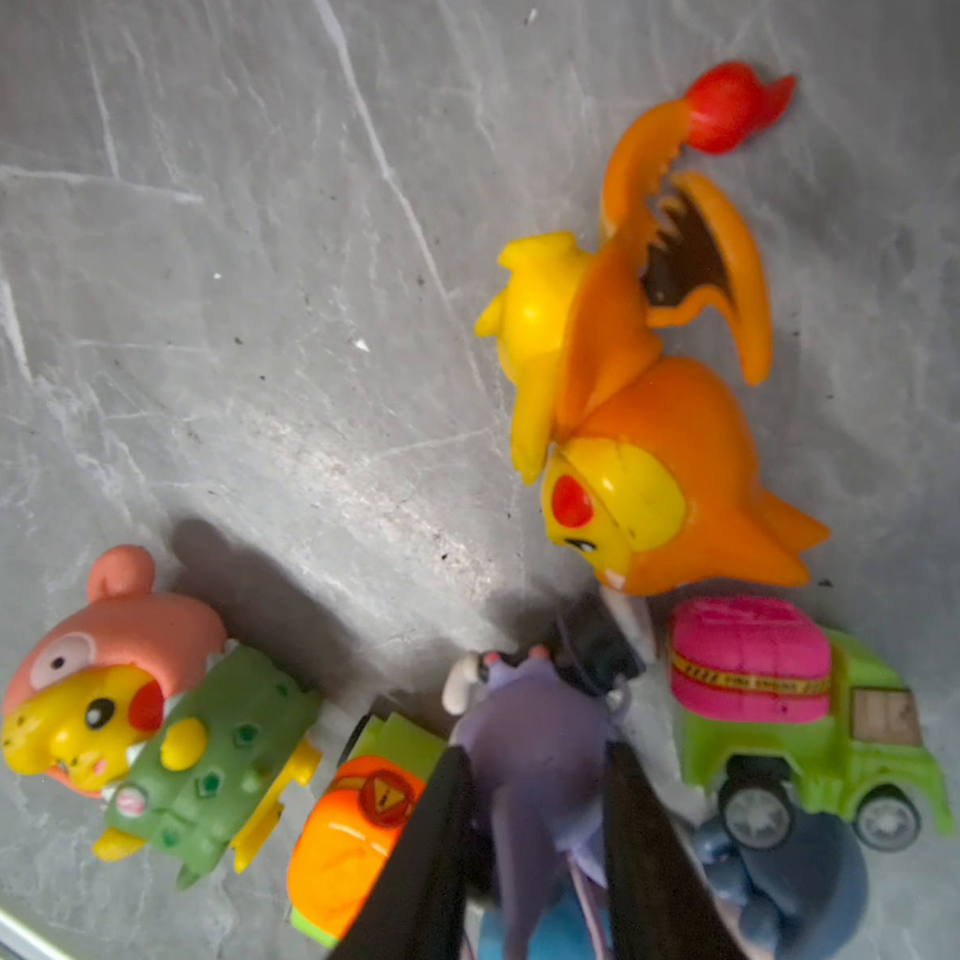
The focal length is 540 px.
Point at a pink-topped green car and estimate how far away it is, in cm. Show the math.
Pixel: (798, 716)
Endpoints: (676, 729), (917, 719)
Size in pixels = √((917 − 676)² + (729 − 719)²) = 241 px
Real size ≈ 4.3 cm
Depth = focal length × real size ÷ size in pixels = 540 × 4.3 ÷ 241 = 9.6 cm
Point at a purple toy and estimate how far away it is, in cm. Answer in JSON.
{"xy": [536, 730], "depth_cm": 9.4}
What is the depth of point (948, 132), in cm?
10.0
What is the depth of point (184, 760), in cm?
10.5
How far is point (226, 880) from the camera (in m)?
0.16
